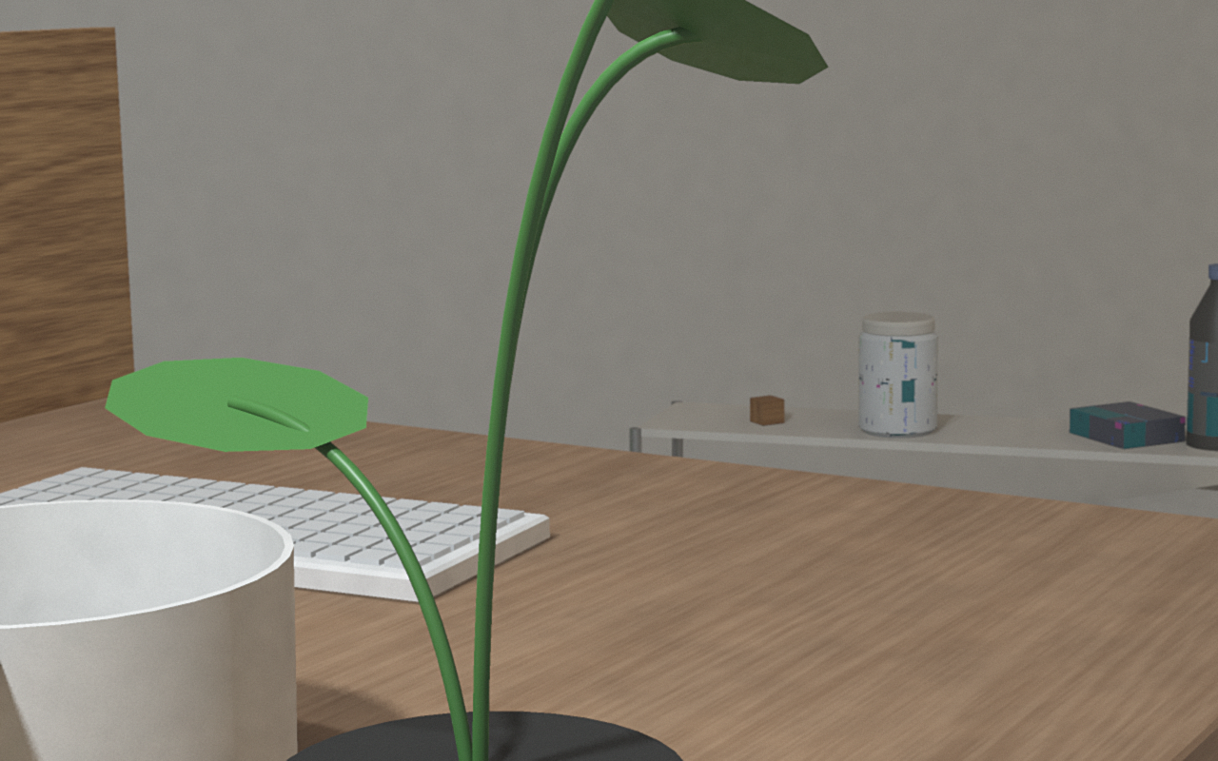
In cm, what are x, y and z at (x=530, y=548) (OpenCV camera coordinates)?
(-4.0, 8.5, 115.7)

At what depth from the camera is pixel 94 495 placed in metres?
1.217

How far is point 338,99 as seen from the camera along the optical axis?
4.077 m

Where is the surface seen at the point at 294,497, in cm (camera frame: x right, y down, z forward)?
(-16.6, 6.2, 120.6)

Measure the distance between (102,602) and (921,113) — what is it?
12.814ft

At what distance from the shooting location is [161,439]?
143.9cm

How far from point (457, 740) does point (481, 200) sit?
3.697 metres

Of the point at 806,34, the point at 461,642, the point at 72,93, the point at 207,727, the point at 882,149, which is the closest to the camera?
the point at 806,34

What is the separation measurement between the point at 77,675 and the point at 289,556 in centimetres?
9.6

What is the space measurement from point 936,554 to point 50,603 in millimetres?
460

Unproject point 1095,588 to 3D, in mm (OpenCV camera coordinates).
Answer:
(228, 97, 1066)

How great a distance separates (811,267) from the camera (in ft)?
15.006

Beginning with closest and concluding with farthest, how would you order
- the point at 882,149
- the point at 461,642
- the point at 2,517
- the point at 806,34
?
the point at 806,34 < the point at 2,517 < the point at 461,642 < the point at 882,149

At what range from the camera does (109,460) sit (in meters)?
1.381

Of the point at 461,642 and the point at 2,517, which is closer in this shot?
the point at 2,517

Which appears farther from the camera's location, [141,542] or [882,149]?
[882,149]

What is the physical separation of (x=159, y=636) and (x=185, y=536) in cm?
14.2

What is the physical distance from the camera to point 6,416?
1506 millimetres

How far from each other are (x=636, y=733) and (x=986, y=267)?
4.255m

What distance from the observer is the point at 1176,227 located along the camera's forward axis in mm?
4974

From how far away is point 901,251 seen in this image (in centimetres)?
466.4

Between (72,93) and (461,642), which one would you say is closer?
(461,642)

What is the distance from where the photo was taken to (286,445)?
23.07 inches
